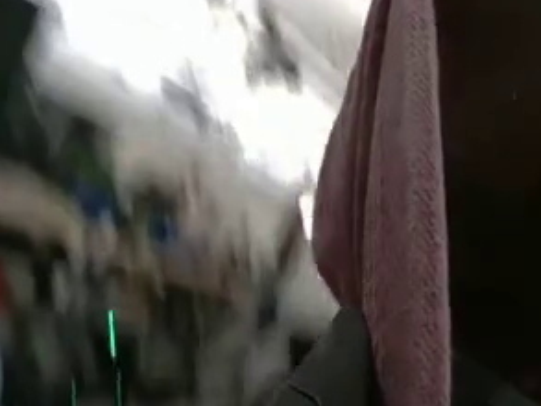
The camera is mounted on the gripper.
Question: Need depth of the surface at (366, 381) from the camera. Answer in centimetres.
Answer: 7.5

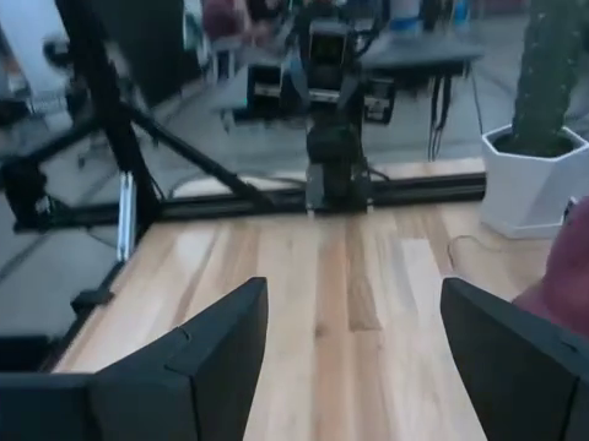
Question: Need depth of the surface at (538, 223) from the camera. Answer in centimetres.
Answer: 57.1

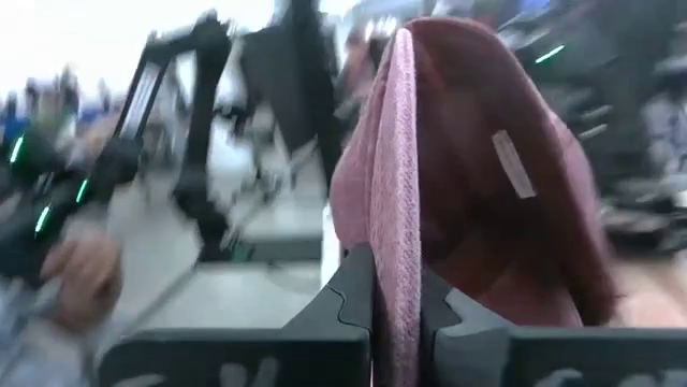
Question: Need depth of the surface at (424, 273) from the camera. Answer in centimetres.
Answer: 8.1

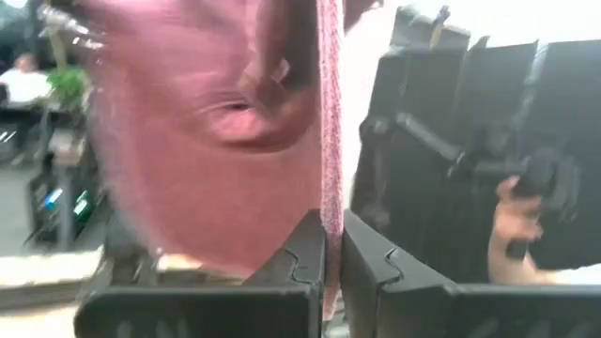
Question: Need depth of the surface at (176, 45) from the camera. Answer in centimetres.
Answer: 17.6

